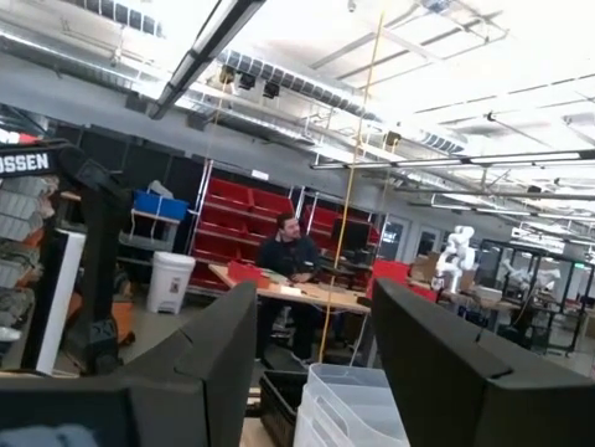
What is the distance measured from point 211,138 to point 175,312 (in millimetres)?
2229

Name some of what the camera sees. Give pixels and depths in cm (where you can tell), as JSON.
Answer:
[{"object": "person", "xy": [288, 253], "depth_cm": 332.5}, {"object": "black basket", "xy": [284, 396]}]

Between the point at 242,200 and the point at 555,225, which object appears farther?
the point at 555,225

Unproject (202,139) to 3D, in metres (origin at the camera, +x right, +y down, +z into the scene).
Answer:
(-1.176, -1.033, 4.889)

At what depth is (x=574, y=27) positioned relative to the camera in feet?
8.919

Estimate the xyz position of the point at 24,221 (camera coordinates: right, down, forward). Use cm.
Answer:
(-162.4, -1.2, 227.0)

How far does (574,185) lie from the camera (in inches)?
189.08

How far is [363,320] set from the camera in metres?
3.447

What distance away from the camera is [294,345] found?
3068mm

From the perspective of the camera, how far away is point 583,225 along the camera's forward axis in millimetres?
5003

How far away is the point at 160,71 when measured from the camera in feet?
13.297

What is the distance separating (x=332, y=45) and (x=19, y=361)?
10.895 feet

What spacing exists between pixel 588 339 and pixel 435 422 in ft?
19.334

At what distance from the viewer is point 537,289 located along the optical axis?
4.976 metres

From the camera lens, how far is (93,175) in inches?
22.41

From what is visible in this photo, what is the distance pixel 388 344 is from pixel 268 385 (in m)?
0.439

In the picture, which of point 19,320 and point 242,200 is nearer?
point 19,320

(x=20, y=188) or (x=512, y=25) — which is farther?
(x=512, y=25)
